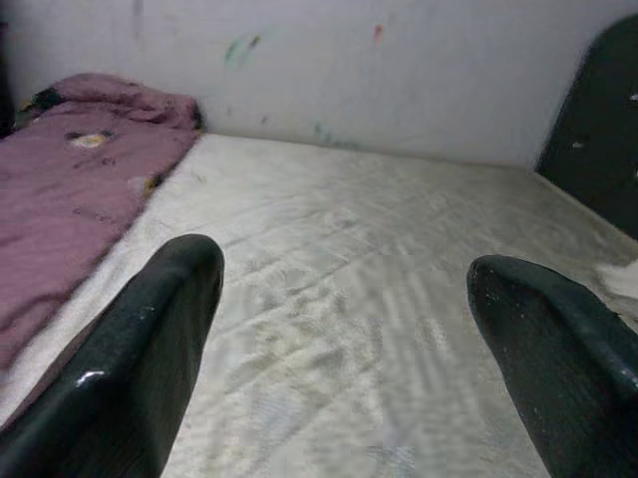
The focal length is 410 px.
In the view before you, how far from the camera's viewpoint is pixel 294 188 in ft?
3.524

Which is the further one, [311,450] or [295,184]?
[295,184]

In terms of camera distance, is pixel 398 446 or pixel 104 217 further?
pixel 104 217

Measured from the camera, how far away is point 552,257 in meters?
0.954

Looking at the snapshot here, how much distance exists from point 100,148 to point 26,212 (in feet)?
1.076

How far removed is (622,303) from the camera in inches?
31.59

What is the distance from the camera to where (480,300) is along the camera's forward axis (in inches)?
3.89

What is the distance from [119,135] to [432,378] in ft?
3.386

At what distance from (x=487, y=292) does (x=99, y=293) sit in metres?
0.676

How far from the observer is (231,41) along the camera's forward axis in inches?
49.11

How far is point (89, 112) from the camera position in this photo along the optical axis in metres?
1.211

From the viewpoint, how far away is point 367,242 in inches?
34.88

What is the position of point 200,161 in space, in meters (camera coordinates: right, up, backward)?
(-0.333, 0.212, -1.139)

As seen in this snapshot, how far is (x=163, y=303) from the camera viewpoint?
0.227ft

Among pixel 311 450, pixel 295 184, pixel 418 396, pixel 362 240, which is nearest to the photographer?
pixel 311 450

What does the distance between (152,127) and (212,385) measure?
36.51 inches

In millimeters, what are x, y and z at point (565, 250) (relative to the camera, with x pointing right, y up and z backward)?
(608, -32, -995)

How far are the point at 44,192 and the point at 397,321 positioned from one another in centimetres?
75.3

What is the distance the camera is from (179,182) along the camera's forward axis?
3.311ft

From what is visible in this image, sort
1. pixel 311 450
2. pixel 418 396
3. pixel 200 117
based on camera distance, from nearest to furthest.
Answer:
1. pixel 311 450
2. pixel 418 396
3. pixel 200 117

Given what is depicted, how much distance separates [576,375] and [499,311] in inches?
0.98

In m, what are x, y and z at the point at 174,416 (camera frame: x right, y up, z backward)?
(-0.028, -0.034, -0.078)

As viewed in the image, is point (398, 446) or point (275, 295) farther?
point (275, 295)
